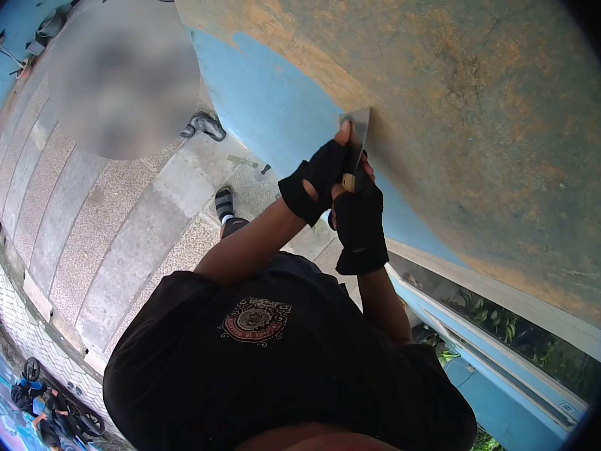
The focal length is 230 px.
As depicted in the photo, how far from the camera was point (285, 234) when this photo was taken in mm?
370

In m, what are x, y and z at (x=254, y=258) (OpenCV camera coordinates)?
(-0.075, 0.054, 0.373)

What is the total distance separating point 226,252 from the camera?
0.375 metres

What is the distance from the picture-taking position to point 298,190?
1.115 ft

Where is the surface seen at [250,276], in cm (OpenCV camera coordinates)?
(-8.4, 8.8, 38.5)

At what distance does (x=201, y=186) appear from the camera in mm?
1366

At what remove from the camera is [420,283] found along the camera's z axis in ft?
6.035

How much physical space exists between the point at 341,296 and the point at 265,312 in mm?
159

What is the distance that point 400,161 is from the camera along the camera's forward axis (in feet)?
1.081

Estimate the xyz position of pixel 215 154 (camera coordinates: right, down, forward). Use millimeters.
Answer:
(-534, -452, 1350)

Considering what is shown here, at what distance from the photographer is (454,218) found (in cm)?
32.7

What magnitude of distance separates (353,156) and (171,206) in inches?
53.50

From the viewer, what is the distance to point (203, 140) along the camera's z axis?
131.7cm

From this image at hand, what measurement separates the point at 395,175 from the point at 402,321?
0.850ft

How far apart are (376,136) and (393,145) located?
0.099ft

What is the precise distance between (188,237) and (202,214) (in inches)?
7.18

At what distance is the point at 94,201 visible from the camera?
3.819 ft
